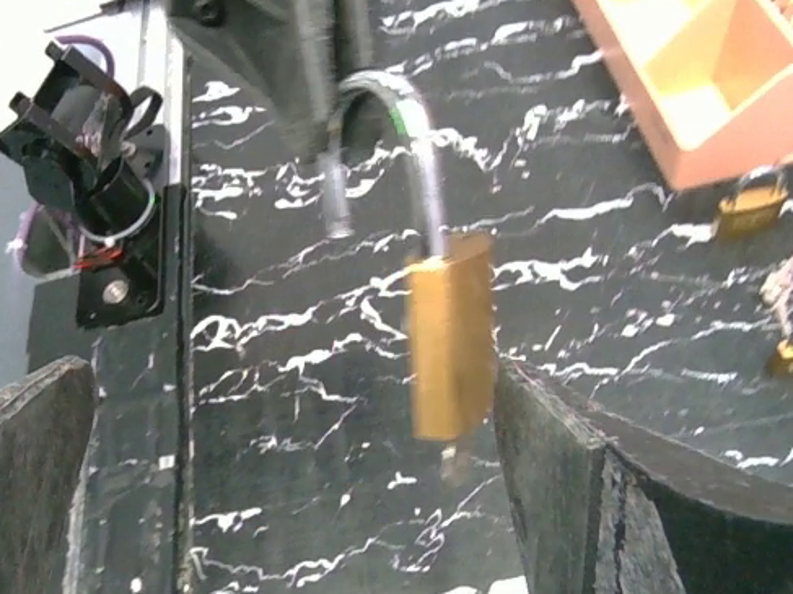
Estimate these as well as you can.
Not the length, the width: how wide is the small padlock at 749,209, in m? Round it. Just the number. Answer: 0.04
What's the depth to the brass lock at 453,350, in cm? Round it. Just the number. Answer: 15
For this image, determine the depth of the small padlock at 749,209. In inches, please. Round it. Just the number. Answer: 16
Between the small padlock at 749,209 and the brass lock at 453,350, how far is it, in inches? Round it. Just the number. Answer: 14
